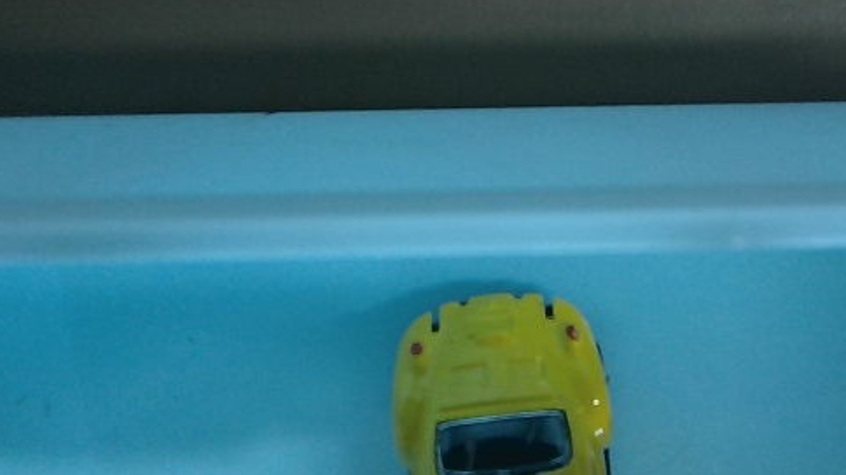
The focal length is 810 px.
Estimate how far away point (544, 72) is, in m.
0.178
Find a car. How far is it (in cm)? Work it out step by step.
Position in the image: (502, 413)
Opposite edges: (396, 429), (611, 420)
Size in pixels = sqrt((611 - 396)^2 + (429 - 420)^2) = 215 px
Physical size ≈ 4.3 cm
Distance = focal length * physical size / size in pixels = 810 * 4.3 / 215 = 16.2 cm
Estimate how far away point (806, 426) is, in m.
0.197
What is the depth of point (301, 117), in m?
0.166
